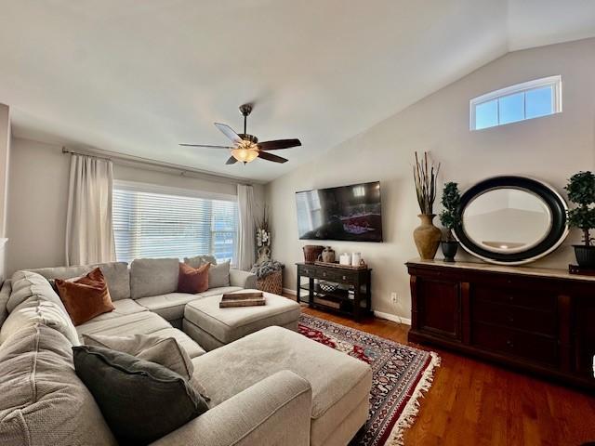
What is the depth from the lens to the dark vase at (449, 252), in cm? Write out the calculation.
Edge pixels: (449, 240), (449, 262)
True span across the line of sight ≈ 24.1 cm
Span in the image = 262 - 240 = 22 px
Focal length ≈ 250 px
Depth = focal length * true span / span in the image = 250 * 24.1 / 22 = 273.9 cm
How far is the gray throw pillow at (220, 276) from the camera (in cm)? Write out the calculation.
Edge pixels: (219, 262), (219, 287)
True span across the line of sight ≈ 33.9 cm
Span in the image = 287 - 262 = 25 px
Depth = focal length * true span / span in the image = 250 * 33.9 / 25 = 339.0 cm
